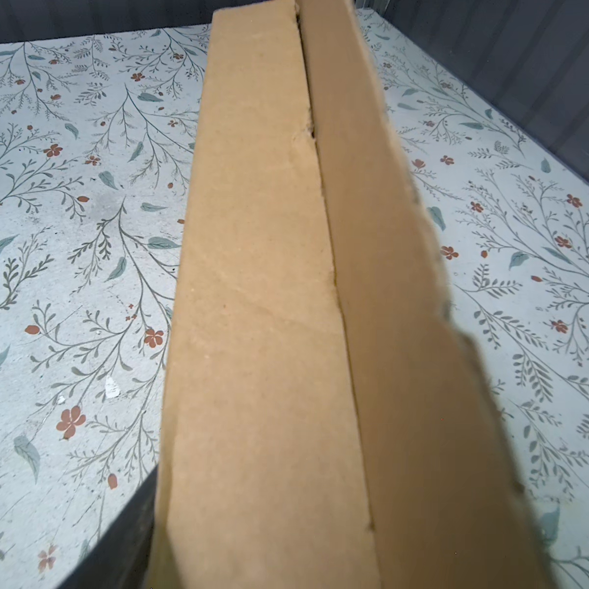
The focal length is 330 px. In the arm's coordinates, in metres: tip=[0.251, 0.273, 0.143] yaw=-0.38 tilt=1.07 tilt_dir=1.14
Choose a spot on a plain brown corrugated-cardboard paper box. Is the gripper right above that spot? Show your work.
Plain brown corrugated-cardboard paper box: at (336, 463)
Spot straight below the gripper: (261, 475)
Gap right in the image ≈ 0.013 m
Gap up in the image ≈ -0.001 m
Image right, in the arm's axes = (cos(yaw), sin(yaw)) = (cos(-0.38), sin(-0.38)) = (0.929, -0.371)
Image up, in the arm's axes = (-sin(yaw), cos(yaw)) = (0.371, 0.929)
Move = gap right × image right + gap up × image up = 0.013 × (0.929, -0.371) + (-0.001) × (0.371, 0.929) = (0.012, -0.006) m
New position = tip + move = (0.251, 0.273) + (0.012, -0.006) = (0.263, 0.267) m
Distance to move = √(0.012² + (-0.006)²) = 0.013 m
Lined up (within 0.02 m)? 0.013 < 0.02, so yes
